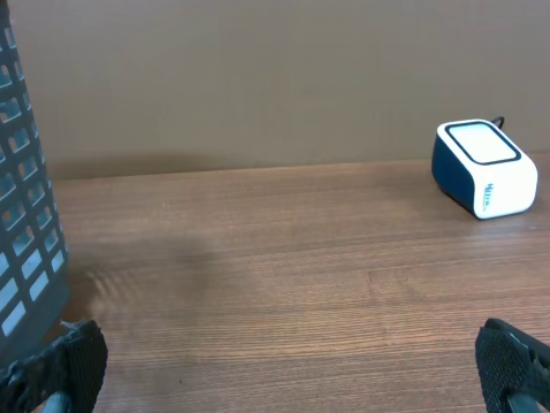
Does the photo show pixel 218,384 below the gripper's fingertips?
yes

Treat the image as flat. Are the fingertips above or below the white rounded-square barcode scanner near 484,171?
below

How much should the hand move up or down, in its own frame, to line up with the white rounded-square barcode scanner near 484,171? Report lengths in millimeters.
down: 82

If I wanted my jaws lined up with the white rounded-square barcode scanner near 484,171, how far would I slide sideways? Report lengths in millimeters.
right: 224

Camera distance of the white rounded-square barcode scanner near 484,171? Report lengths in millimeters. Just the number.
437

